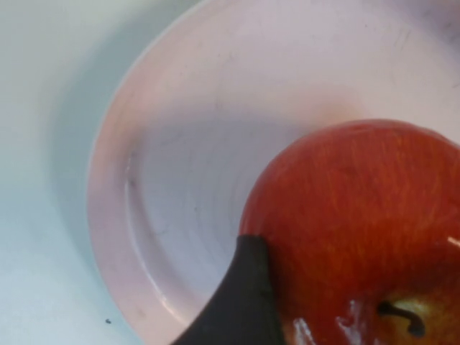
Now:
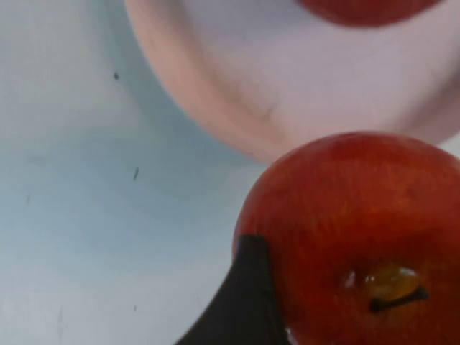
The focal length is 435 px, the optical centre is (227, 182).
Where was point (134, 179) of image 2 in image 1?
out of view
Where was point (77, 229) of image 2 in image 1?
out of view
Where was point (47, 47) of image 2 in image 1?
[29, 294]
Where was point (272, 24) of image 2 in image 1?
hidden
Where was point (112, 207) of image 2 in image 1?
out of view
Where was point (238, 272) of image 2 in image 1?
on the gripper
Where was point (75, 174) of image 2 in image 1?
out of view
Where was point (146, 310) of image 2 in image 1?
out of view
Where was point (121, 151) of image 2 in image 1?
out of view
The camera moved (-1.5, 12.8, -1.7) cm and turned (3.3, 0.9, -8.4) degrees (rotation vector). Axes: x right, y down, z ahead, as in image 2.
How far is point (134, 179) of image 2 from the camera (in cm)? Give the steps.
Same point in image 1: out of view, so can't triangulate
Depth ≈ 25.1 cm
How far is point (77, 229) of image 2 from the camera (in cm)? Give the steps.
Same point in image 1: out of view, so can't triangulate
Depth ≈ 26.6 cm
